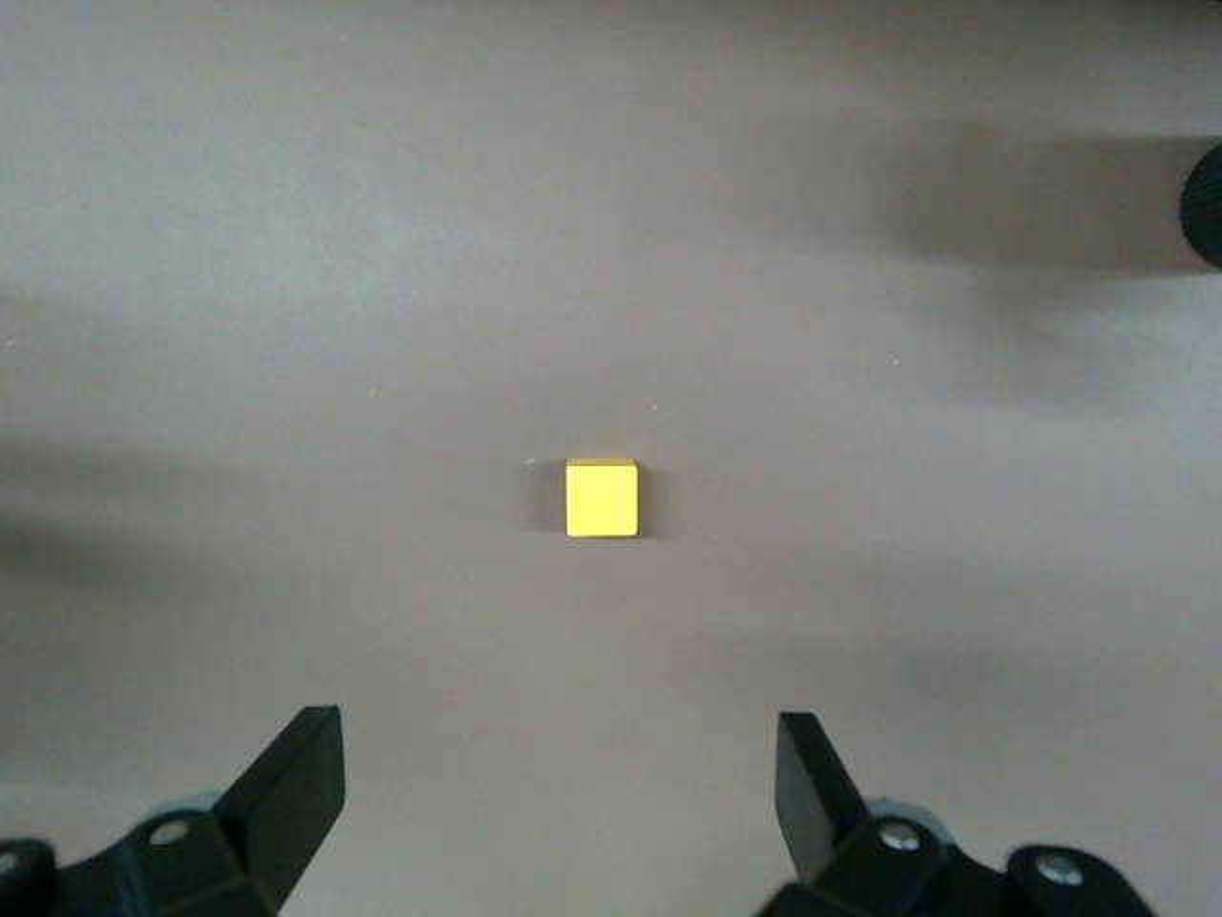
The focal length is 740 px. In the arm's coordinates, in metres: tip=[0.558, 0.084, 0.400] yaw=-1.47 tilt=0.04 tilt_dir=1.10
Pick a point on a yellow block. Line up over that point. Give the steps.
Yellow block: pixel (600, 486)
Spot straight below the gripper: (611, 498)
Gap right in the picture ≈ -0.007 m
Gap up in the picture ≈ 0.009 m
Picture right, in the arm's axes = (cos(yaw), sin(yaw)) = (cos(-1.47), sin(-1.47)) = (0.101, -0.995)
Picture up, in the arm's axes = (-sin(yaw), cos(yaw)) = (0.995, 0.101)
Move = gap right · picture right + gap up · picture up = -0.007 · (0.101, -0.995) + 0.009 · (0.995, 0.101) = (0.008, 0.008) m
Target = tip + move = (0.558, 0.084) + (0.008, 0.008) = (0.566, 0.092) m
Distance to move = √(0.008² + 0.008²) = 0.011 m
Already lined up (within 0.02 m)? 0.011 < 0.02, so yes
